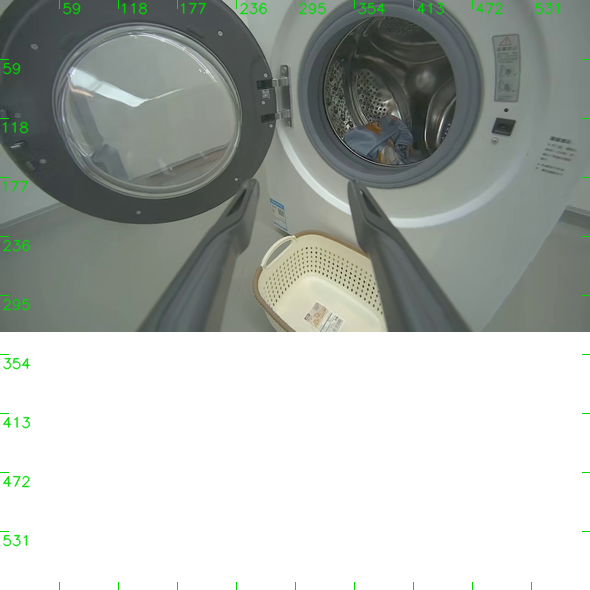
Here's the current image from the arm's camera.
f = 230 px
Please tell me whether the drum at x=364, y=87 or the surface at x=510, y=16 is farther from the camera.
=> the drum at x=364, y=87
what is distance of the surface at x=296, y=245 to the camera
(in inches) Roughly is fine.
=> 23 inches
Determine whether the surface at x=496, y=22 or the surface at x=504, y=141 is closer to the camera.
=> the surface at x=496, y=22
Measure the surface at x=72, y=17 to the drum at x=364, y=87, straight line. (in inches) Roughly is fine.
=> 27 inches
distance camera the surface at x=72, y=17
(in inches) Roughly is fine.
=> 10 inches
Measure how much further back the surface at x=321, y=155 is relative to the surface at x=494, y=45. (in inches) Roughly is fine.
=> 10 inches
